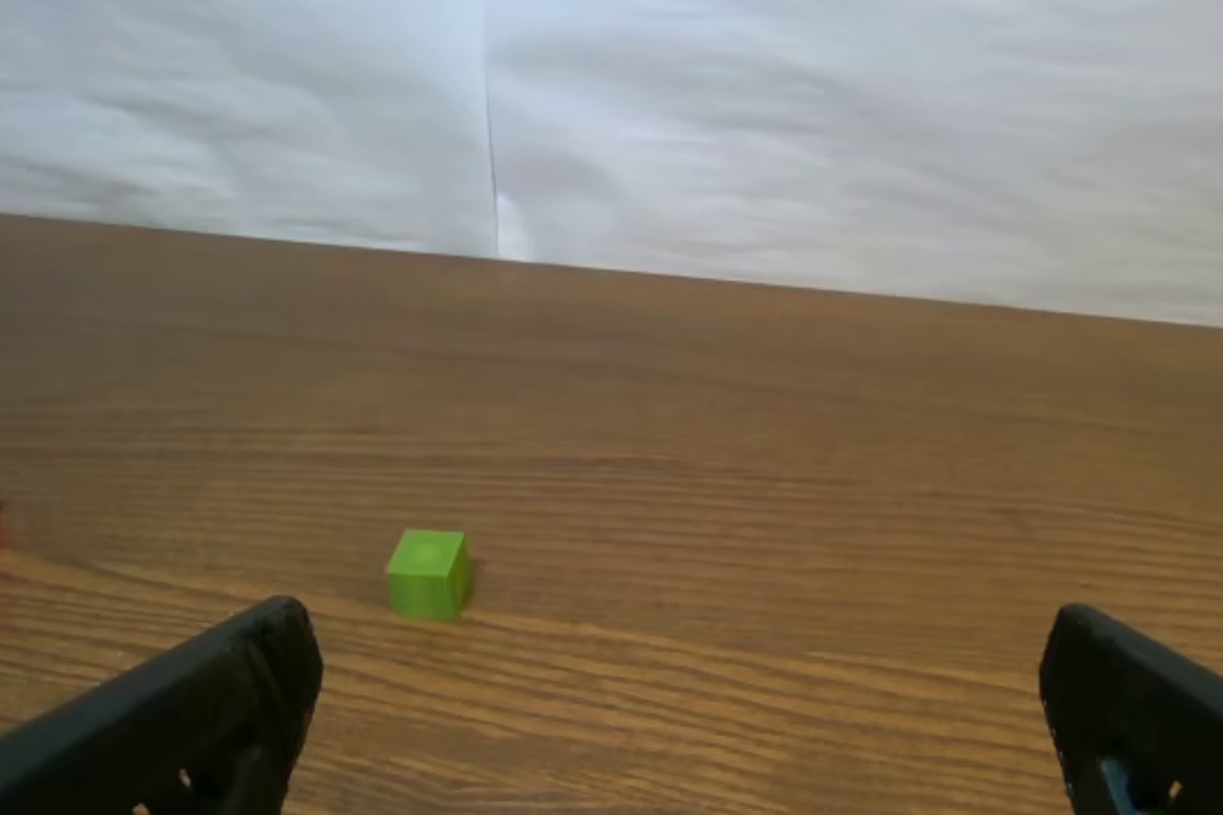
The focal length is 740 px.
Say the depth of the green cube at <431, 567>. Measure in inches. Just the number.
12.2
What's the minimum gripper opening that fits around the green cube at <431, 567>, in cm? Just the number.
3.2
